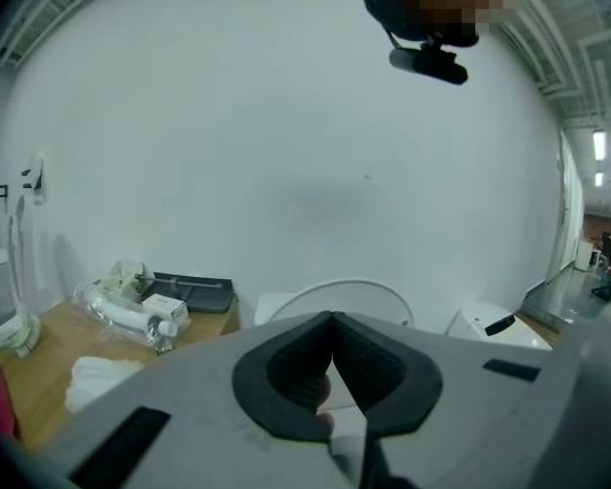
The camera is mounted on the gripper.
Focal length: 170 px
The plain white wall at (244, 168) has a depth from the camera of 44.0 cm.
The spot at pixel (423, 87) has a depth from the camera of 39.5 cm.
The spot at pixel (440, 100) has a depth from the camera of 40.8 cm.
